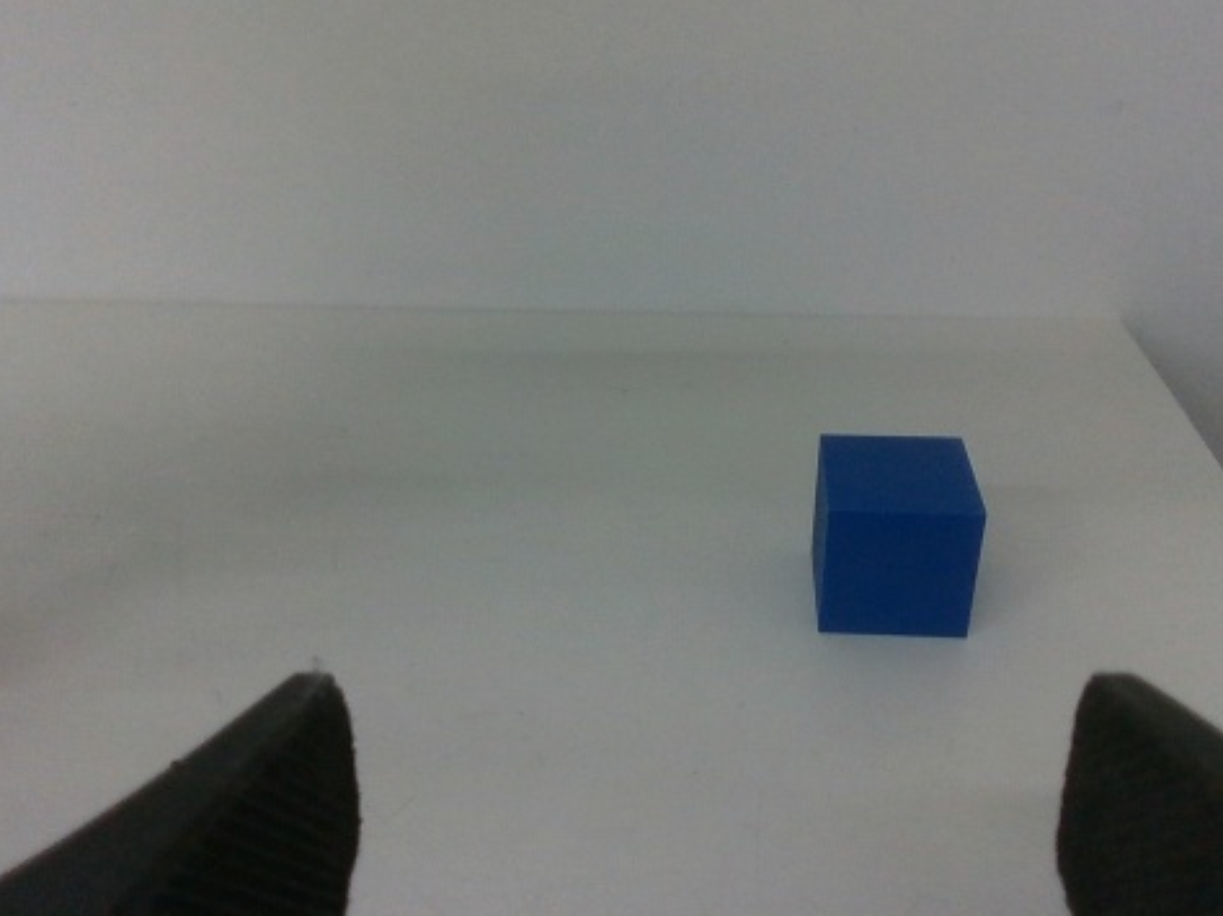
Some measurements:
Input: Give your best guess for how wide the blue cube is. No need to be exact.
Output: In reality, the blue cube is 5 cm wide.
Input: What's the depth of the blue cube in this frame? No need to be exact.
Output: The distance between the lens and the blue cube is 37 cm.
